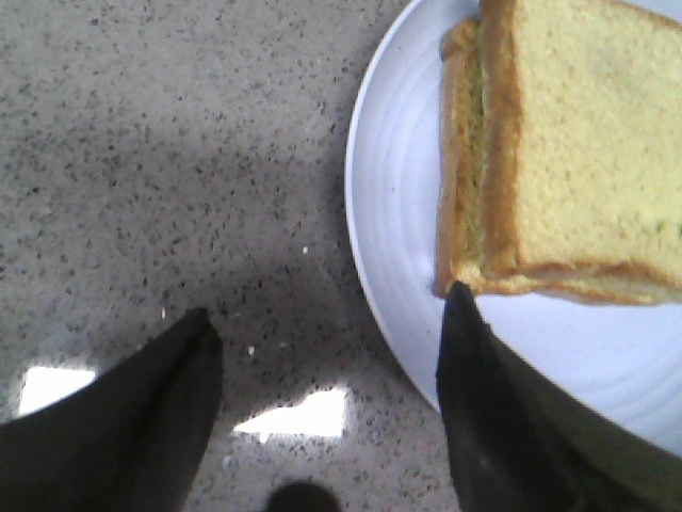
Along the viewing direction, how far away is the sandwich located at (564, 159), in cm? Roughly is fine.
18 cm
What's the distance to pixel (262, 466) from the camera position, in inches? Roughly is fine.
8 in
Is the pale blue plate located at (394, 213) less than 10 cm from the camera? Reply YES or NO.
NO
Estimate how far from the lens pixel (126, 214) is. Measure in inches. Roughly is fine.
8 in
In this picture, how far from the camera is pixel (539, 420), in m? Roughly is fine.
0.08 m
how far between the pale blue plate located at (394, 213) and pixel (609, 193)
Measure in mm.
81 mm
